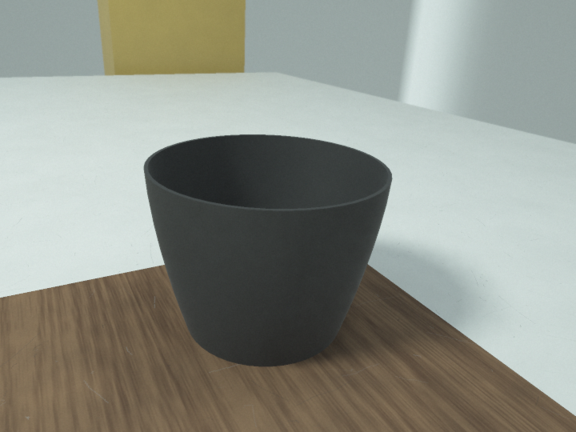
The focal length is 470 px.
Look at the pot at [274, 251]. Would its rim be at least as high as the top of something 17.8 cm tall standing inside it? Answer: nope
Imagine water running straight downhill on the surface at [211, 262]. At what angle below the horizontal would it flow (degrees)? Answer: about 81 degrees
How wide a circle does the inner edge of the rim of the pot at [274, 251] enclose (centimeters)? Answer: about 15.0 cm
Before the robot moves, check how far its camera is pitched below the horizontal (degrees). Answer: about 23 degrees
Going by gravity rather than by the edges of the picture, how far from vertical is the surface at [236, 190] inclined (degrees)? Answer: about 9 degrees
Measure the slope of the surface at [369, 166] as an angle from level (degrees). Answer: about 87 degrees
